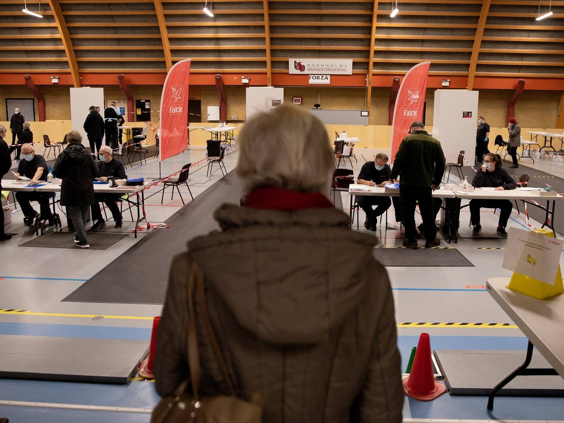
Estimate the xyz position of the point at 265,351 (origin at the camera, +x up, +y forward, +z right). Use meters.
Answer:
(-0.31, 1.10, -0.04)

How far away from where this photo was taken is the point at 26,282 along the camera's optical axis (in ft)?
17.3

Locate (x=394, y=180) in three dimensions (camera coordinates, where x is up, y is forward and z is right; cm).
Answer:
(44, 717, 161)

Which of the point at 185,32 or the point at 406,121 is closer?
the point at 406,121

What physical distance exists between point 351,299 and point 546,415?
2481 mm

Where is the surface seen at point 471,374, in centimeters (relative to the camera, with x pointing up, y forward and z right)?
(-105, 323, 123)

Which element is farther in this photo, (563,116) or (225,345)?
(563,116)

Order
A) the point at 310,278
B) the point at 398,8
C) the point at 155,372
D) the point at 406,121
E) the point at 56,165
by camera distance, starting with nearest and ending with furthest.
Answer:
the point at 310,278 → the point at 155,372 → the point at 56,165 → the point at 406,121 → the point at 398,8

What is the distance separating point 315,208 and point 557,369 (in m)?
1.30

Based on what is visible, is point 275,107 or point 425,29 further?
point 425,29

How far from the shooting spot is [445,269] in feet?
19.0

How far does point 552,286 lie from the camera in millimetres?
2318

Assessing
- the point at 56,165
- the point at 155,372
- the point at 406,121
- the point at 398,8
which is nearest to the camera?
the point at 155,372

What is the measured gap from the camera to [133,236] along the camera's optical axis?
7043 mm

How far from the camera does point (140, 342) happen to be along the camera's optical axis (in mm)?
3645

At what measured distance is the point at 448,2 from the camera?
1723cm

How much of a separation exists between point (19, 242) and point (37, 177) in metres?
1.09

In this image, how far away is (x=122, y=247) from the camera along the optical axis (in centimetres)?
652

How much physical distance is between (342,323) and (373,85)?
18.7 meters

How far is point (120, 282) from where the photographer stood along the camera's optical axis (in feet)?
17.3

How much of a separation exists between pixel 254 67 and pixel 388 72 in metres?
5.07

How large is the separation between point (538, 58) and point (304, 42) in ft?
28.1

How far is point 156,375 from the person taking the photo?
1227mm
